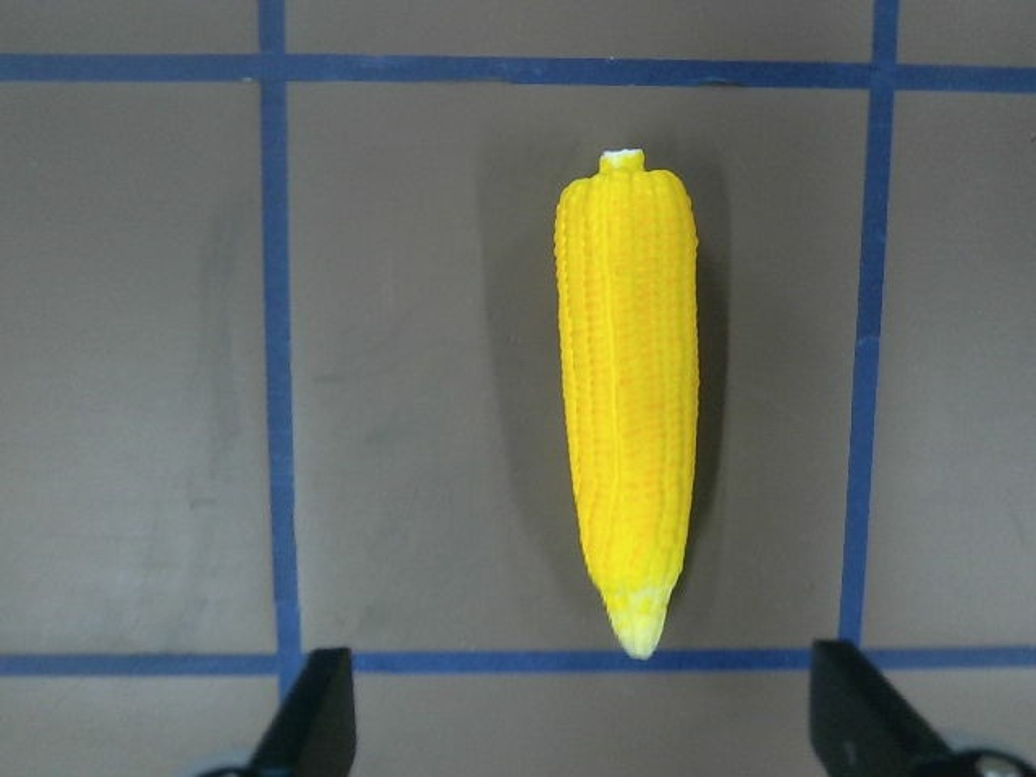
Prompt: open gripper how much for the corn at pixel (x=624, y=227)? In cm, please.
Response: 4.6cm.

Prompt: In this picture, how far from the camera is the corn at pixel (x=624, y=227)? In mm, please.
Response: 250mm.

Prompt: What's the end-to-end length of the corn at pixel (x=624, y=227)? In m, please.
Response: 0.188m.

